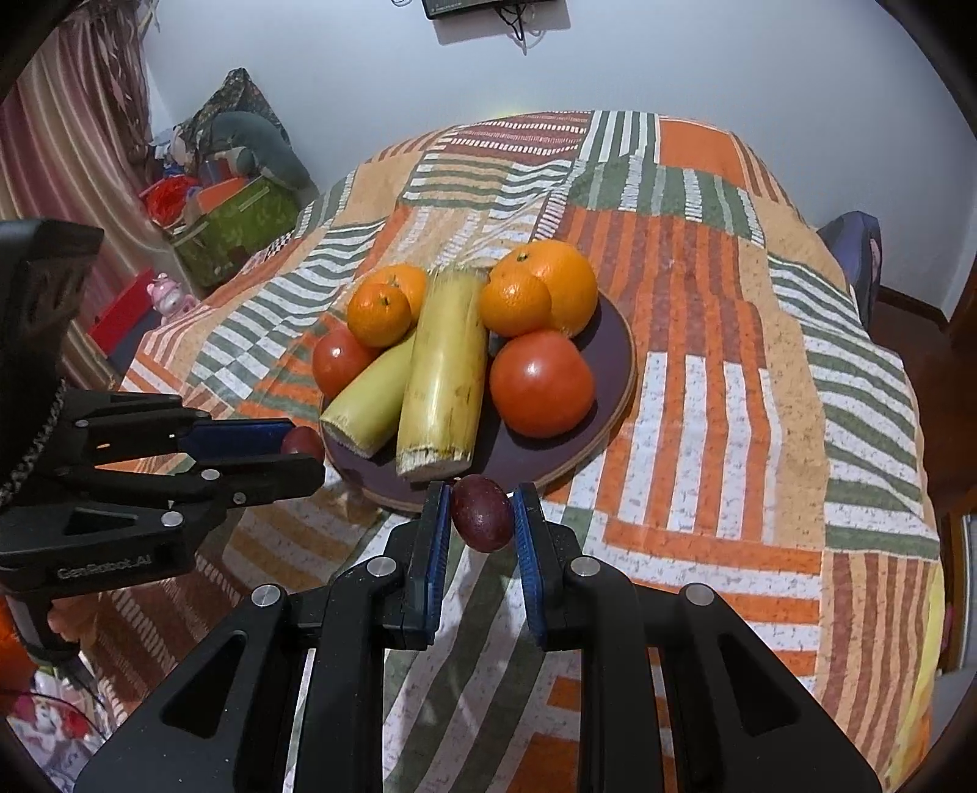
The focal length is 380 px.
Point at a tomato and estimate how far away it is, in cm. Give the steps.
Location: (541, 381)
Opposite edges: (523, 335), (559, 433)
Apparent span = √((559 − 523)² + (433 − 335)²) = 104 px
Real span ≈ 4.7 cm
Depth = focal length × real span / apparent span = 380 × 4.7 / 104 = 17.2 cm
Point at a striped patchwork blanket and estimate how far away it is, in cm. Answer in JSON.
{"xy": [761, 469], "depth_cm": 14.0}
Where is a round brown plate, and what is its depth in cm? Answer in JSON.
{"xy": [510, 458], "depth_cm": 17.7}
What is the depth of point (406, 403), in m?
0.170
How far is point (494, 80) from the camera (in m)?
0.850
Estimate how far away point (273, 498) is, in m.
0.120
